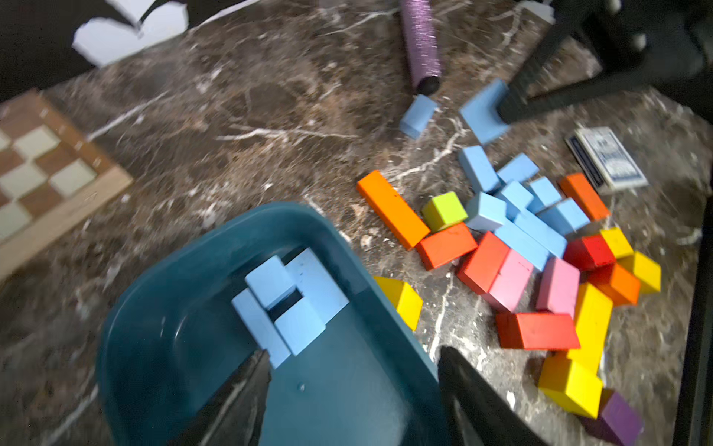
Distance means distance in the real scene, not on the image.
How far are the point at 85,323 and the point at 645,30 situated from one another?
0.40 m

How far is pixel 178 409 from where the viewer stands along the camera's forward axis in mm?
178

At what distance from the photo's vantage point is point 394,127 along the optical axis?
339 millimetres

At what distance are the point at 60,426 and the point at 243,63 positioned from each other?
38.0cm

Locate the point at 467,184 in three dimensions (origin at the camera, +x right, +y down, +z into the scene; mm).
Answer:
(150, -38, 320)

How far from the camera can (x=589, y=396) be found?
0.21m

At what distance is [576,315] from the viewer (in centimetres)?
25.6

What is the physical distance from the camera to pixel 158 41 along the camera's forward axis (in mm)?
361

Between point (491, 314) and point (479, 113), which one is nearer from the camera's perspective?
point (479, 113)

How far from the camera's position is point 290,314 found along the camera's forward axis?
199 millimetres

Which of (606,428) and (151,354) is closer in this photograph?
(151,354)

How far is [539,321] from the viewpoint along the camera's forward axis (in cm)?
23.1

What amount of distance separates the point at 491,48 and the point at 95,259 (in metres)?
0.62

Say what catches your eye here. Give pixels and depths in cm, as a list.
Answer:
- sorted blue blocks (301, 326): 19.7 cm

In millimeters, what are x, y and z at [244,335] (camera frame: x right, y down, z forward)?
(-91, 96, 214)

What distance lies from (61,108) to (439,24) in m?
0.56

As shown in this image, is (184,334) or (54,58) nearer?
(184,334)

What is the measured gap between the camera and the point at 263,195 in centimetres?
27.3
